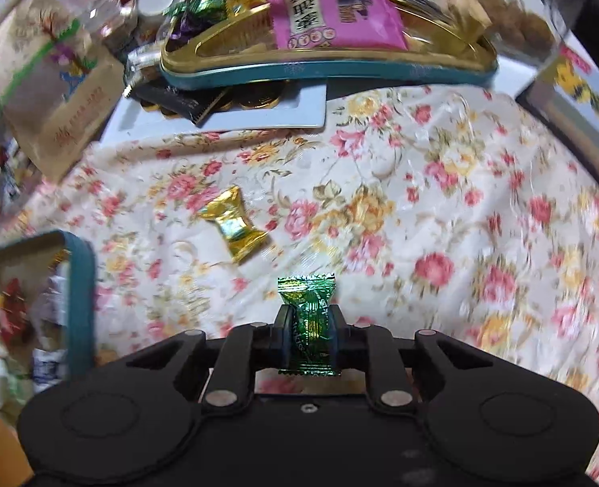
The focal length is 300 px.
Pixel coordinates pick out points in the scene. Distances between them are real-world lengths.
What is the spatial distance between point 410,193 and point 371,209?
3.0 centimetres

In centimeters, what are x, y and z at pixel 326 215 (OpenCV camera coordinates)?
(1.7, -1.8, 18.8)

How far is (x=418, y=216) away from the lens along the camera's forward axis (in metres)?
0.184

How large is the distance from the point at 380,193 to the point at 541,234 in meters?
0.127

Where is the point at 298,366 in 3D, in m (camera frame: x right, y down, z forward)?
(-0.001, 0.049, 0.112)

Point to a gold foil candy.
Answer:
[233, 225]

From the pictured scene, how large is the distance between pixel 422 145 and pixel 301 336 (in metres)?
0.158

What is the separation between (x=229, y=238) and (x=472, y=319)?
6.47 inches

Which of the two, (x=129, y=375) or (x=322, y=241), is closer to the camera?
(x=129, y=375)

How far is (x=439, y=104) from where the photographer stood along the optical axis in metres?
0.191

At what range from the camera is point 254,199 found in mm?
201

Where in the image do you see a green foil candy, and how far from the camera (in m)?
[310, 321], 0.122 m

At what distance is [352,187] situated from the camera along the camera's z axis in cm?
18.9

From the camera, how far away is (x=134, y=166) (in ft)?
0.774

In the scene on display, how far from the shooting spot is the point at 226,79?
0.198 m

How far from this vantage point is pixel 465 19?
17.5 centimetres

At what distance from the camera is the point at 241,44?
199mm

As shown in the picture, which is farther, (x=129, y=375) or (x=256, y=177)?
(x=256, y=177)
